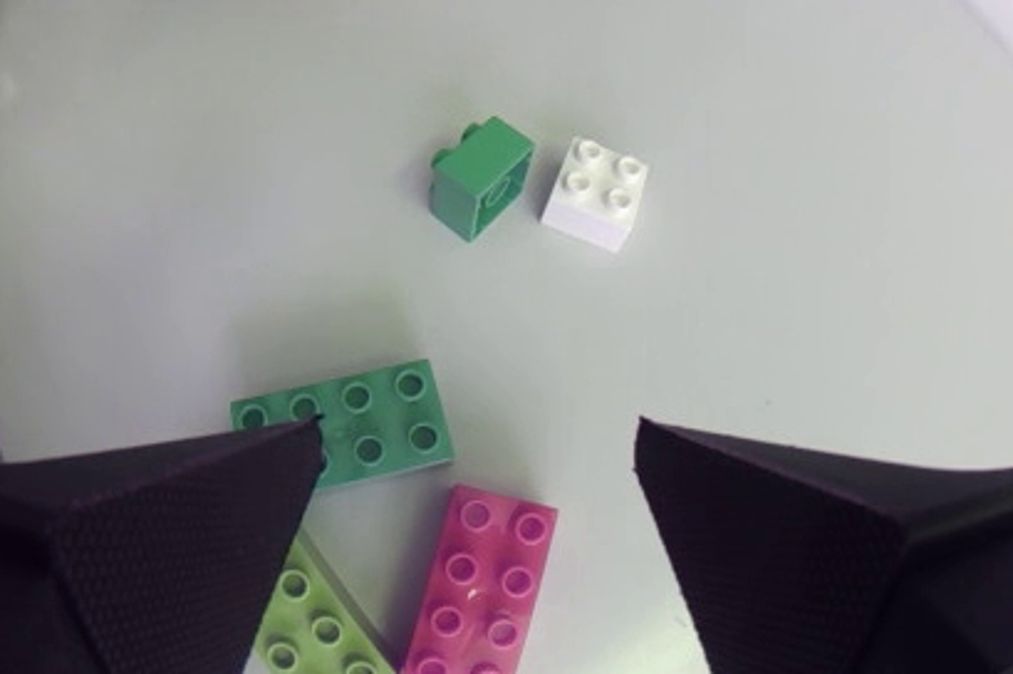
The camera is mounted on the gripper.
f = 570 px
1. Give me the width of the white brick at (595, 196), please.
About 3.2 cm
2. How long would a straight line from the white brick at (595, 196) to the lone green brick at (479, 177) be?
About 4.4 cm
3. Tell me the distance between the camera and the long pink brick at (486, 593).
About 14.2 cm
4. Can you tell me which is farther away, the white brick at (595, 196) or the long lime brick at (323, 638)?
The white brick
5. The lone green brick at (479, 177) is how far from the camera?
About 18.2 cm
